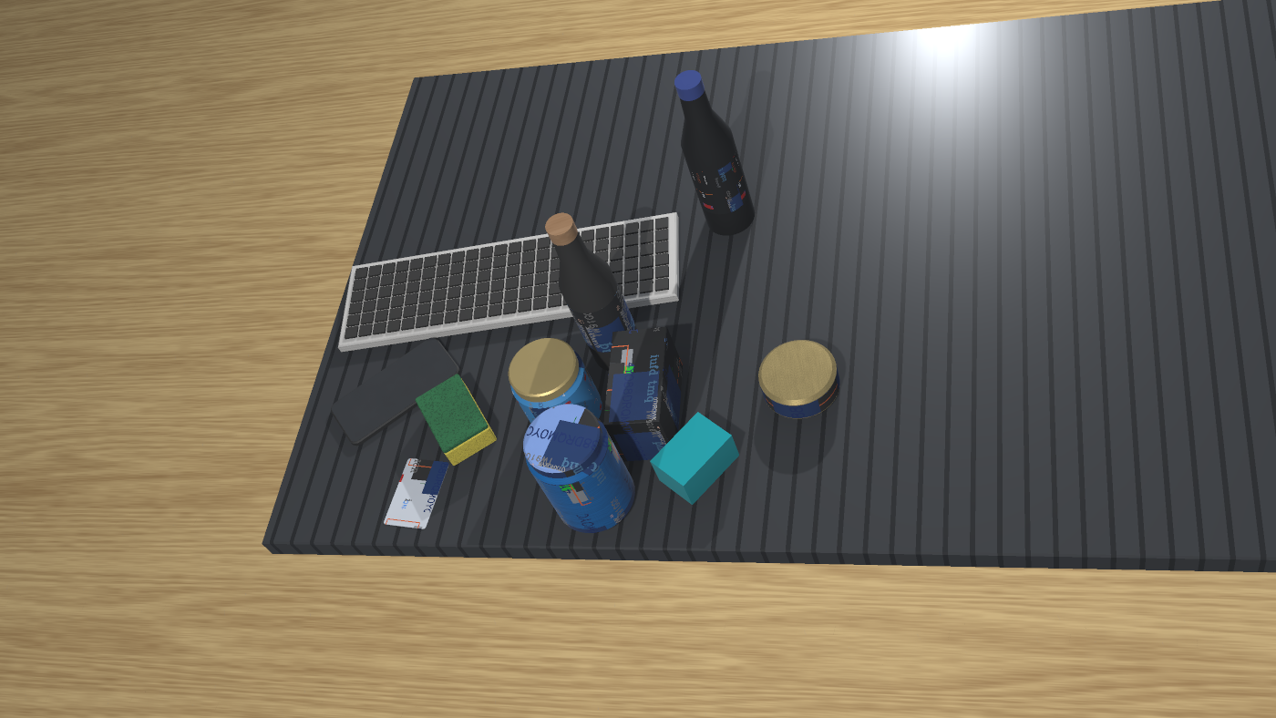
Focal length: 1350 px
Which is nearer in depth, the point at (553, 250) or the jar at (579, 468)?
The jar at (579, 468)
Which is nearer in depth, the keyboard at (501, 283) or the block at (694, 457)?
The block
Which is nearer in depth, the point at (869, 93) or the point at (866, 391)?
The point at (866, 391)
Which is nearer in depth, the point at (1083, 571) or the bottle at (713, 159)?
The bottle at (713, 159)
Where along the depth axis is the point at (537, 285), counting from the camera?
5.4 feet
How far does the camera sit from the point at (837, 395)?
4.8 feet
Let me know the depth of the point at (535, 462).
4.4 feet
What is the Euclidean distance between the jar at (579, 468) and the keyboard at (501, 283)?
1.3 feet
